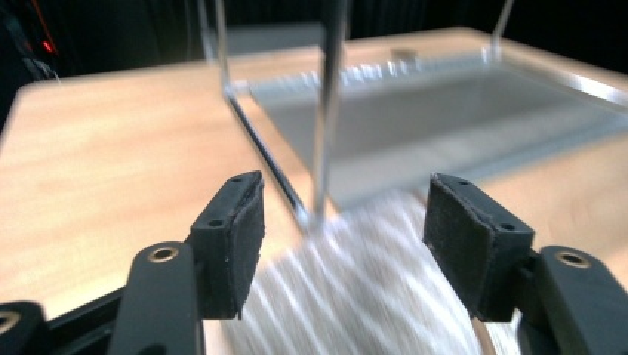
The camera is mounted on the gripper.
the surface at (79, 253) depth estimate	20.9 centimeters
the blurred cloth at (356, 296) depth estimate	19.3 centimeters
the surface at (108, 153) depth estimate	29.8 centimeters
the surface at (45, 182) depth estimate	26.3 centimeters
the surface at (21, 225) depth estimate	22.6 centimeters
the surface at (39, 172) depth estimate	27.2 centimeters
